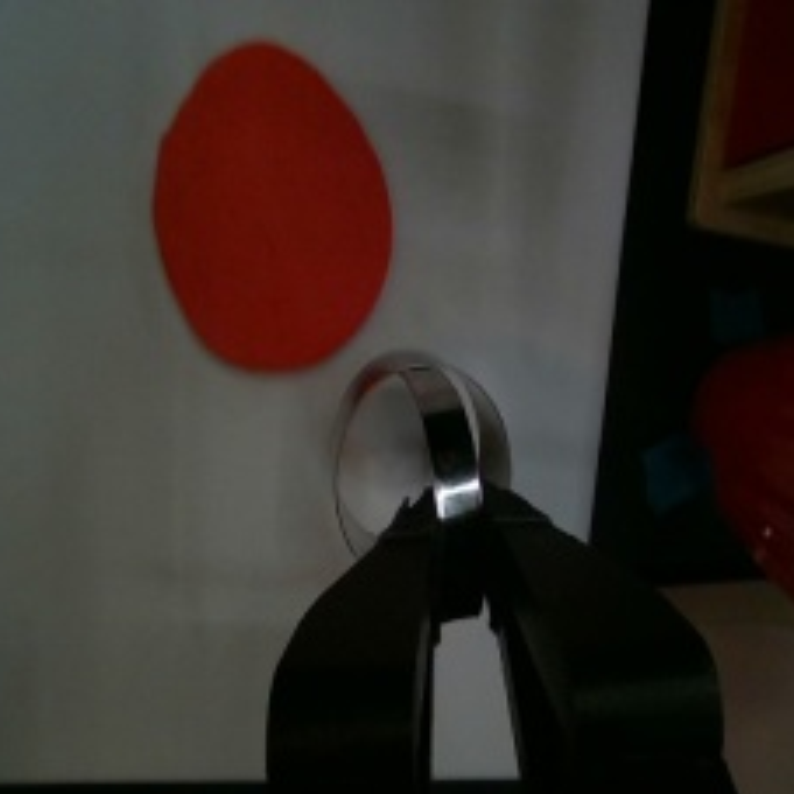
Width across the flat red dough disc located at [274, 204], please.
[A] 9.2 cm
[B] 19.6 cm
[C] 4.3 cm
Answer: [A]
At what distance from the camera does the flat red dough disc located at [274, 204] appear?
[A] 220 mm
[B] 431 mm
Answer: [A]
